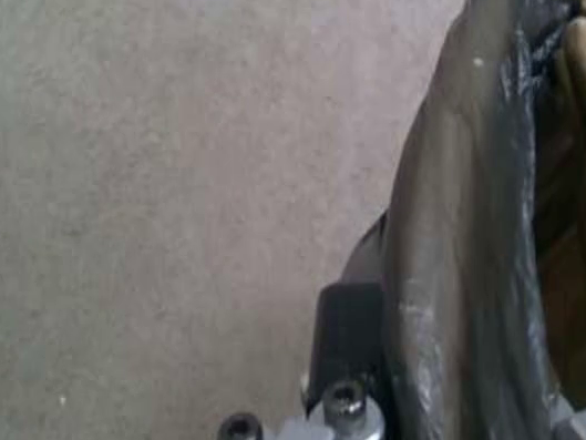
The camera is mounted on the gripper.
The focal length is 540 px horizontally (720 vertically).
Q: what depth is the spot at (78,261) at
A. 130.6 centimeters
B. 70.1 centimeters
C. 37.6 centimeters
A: C
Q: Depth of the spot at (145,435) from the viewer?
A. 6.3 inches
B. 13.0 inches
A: B
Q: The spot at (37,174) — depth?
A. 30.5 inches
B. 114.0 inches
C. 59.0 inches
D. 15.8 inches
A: D
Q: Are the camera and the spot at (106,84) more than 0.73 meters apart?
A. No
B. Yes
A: A
